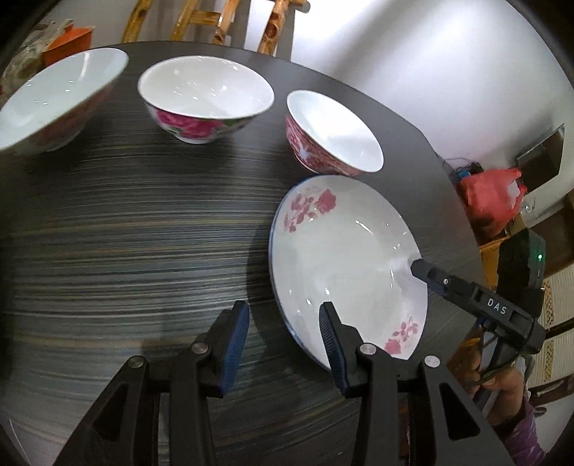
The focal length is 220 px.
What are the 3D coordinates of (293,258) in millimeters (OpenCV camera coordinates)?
(7, 9, 156)

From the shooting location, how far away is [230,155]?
17.7 centimetres

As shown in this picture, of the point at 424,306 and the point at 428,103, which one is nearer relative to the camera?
the point at 424,306

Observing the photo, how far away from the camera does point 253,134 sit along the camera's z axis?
198 mm

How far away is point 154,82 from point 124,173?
0.259 ft

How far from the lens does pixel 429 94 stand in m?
0.525

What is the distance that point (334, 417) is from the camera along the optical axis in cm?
12.9

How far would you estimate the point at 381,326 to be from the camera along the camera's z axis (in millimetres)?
170

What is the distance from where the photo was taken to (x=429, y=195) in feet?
1.127

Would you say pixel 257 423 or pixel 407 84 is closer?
pixel 257 423

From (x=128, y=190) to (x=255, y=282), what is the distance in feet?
0.377

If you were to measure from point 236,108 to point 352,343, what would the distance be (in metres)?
0.204

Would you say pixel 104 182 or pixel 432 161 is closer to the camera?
pixel 104 182

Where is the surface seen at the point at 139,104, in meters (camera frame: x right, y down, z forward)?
(-0.148, -0.146, 0.155)

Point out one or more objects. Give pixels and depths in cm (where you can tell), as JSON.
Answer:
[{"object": "dark table", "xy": [126, 233], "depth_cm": 11.8}, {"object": "orange lidded pot", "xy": [68, 39]}, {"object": "red bag", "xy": [492, 201]}]

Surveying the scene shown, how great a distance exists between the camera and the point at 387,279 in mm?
194

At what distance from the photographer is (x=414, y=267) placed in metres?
0.188

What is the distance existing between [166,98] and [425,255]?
34.7 cm
